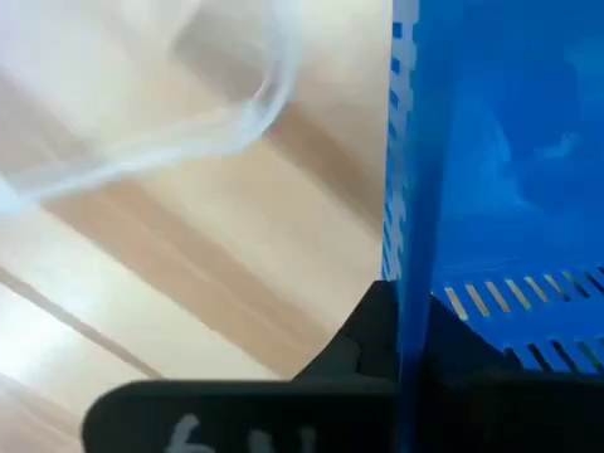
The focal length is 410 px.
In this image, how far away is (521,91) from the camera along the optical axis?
144 mm

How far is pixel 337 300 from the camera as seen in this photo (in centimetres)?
21.8

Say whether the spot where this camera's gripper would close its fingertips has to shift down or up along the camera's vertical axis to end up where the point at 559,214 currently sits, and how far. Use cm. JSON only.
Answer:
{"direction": "up", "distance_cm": 2.4}

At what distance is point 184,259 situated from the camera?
0.21m

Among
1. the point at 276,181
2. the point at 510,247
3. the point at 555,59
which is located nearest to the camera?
the point at 555,59

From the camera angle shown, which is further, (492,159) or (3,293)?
(3,293)

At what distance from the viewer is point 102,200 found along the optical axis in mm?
204

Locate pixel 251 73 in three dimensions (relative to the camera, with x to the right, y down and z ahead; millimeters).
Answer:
(-22, -68, 186)

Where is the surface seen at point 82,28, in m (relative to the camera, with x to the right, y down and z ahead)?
(-0.092, -0.083, 0.182)

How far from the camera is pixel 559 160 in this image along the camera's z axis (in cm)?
15.5

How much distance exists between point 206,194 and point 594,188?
0.569ft

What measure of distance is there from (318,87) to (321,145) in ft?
0.09

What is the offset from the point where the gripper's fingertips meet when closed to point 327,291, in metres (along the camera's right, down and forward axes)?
(-0.008, 0.015, 0.109)

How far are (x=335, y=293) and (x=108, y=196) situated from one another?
0.394ft

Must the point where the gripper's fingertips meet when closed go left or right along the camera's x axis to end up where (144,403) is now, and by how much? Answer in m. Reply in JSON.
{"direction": "left", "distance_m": 0.036}

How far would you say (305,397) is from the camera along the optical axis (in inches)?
1.38

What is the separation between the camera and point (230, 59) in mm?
184

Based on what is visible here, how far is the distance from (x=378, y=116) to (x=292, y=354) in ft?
0.44

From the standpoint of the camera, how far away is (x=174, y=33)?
0.596 feet

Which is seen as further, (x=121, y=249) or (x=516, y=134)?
(x=121, y=249)

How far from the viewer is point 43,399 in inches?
9.34

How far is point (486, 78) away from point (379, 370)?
0.407ft

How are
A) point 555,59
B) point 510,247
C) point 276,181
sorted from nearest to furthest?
point 555,59 → point 510,247 → point 276,181

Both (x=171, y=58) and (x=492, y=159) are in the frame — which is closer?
(x=492, y=159)

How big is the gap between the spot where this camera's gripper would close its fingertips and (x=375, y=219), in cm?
10.1

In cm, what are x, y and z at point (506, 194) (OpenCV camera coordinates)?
(8.4, -1.3, 16.0)

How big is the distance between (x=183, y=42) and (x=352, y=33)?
0.07 m
